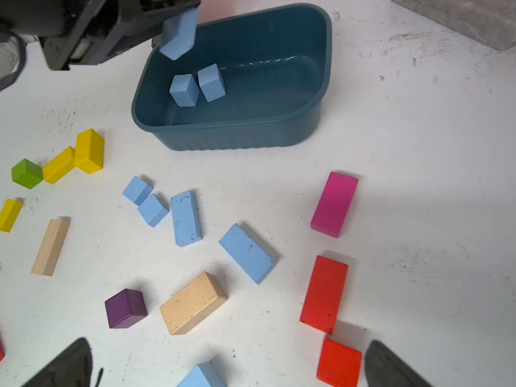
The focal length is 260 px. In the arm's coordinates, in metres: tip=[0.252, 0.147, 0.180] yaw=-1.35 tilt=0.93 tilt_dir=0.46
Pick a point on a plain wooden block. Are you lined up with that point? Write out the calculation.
Plain wooden block: at (193, 302)
Going straight down, the gripper lands at: (287, 344)
Gap right in the picture ~ -0.085 m
Gap up in the picture ~ 0.034 m
Picture right, in the arm's axes = (cos(yaw), sin(yaw)) = (cos(-1.35), sin(-1.35)) = (0.219, -0.976)
Picture up, in the arm's axes = (-sin(yaw), cos(yaw)) = (0.976, 0.219)
Move = gap right * picture right + gap up * picture up = -0.085 * (0.219, -0.976) + 0.034 * (0.976, 0.219) = (0.015, 0.090) m
New position = tip + move = (0.252, 0.147) + (0.015, 0.090) = (0.267, 0.237) m
Length of the move = sqrt(0.015**2 + 0.090**2) = 0.091 m
Lined up (within 0.02 m)? 0.091 >= 0.02, so no
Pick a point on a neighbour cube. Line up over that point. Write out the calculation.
Neighbour cube: at (152, 210)
Going straight down, the gripper lands at: (287, 344)
Gap right in the picture ~ -0.156 m
Gap up in the picture ~ 0.142 m
Picture right, in the arm's axes = (cos(yaw), sin(yaw)) = (cos(-1.35), sin(-1.35)) = (0.219, -0.976)
Picture up, in the arm's axes = (-sin(yaw), cos(yaw)) = (0.976, 0.219)
Move = gap right * picture right + gap up * picture up = -0.156 * (0.219, -0.976) + 0.142 * (0.976, 0.219) = (0.104, 0.183) m
New position = tip + move = (0.252, 0.147) + (0.104, 0.183) = (0.356, 0.330) m
Length of the move = sqrt(0.104**2 + 0.183**2) = 0.210 m
Lined up before the move (within 0.02 m)? 0.210 >= 0.02, so no
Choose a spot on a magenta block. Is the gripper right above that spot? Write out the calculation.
Magenta block: at (333, 204)
Going straight down, the gripper lands at: (287, 344)
Gap right in the picture ~ 0.060 m
Gap up in the picture ~ 0.121 m
Picture right, in the arm's axes = (cos(yaw), sin(yaw)) = (cos(-1.35), sin(-1.35)) = (0.219, -0.976)
Picture up, in the arm's axes = (-sin(yaw), cos(yaw)) = (0.976, 0.219)
Move = gap right * picture right + gap up * picture up = 0.060 * (0.219, -0.976) + 0.121 * (0.976, 0.219) = (0.131, -0.032) m
New position = tip + move = (0.252, 0.147) + (0.131, -0.032) = (0.383, 0.115) m
Length of the move = sqrt(0.131**2 + (-0.032)**2) = 0.135 m
Lined up (within 0.02 m)? 0.135 >= 0.02, so no
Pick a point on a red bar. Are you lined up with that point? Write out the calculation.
Red bar: at (324, 294)
Going straight down, the gripper lands at: (287, 344)
Gap right in the picture ~ 0.039 m
Gap up in the picture ~ 0.038 m
Picture right, in the arm's axes = (cos(yaw), sin(yaw)) = (cos(-1.35), sin(-1.35)) = (0.219, -0.976)
Picture up, in the arm's axes = (-sin(yaw), cos(yaw)) = (0.976, 0.219)
Move = gap right * picture right + gap up * picture up = 0.039 * (0.219, -0.976) + 0.038 * (0.976, 0.219) = (0.046, -0.030) m
New position = tip + move = (0.252, 0.147) + (0.046, -0.030) = (0.298, 0.117) m
Length of the move = sqrt(0.046**2 + (-0.030)**2) = 0.055 m
Lined up (within 0.02 m)? 0.055 >= 0.02, so no
